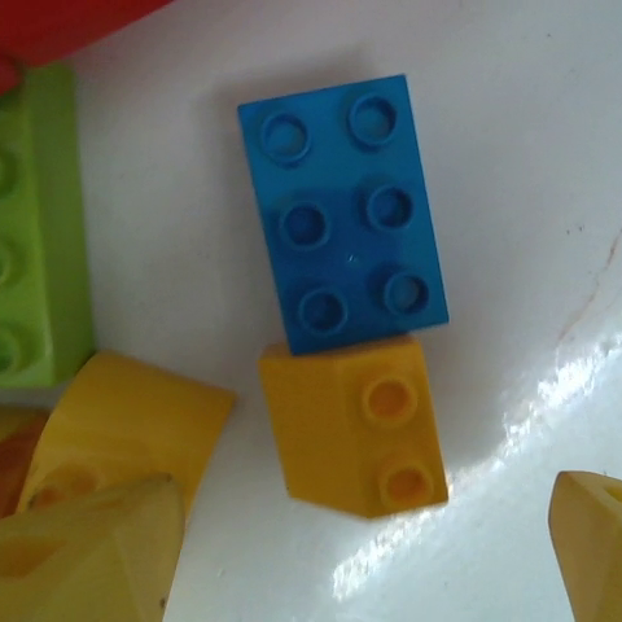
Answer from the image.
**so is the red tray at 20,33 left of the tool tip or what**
Yes

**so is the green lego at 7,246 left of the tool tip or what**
Yes

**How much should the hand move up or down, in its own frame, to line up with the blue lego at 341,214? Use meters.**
Up by 0.047 m

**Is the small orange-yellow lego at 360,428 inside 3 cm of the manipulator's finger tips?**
Yes

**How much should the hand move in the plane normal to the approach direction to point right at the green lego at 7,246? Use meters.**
Left by 0.064 m, up by 0.043 m

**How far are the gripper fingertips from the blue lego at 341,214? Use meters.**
0.053 m

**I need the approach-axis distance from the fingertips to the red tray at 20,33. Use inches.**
0.7 in

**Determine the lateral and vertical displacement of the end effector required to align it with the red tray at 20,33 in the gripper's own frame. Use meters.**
Left by 0.052 m, up by 0.077 m

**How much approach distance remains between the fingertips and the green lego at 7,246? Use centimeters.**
1.7 cm

